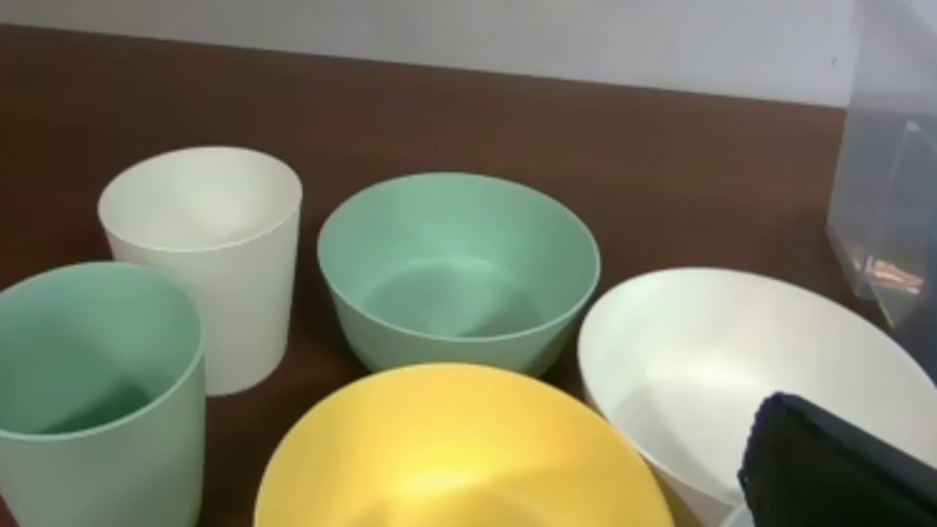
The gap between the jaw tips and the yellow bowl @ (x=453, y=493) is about 212 millimeters.
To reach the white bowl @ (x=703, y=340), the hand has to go right.
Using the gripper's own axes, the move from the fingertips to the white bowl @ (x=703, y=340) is 141 millimeters to the right, 148 millimeters down and 202 millimeters forward.
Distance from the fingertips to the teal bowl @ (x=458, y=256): 318 millimeters.
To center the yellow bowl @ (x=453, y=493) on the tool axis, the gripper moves 30 millimeters to the right and 161 millimeters down.
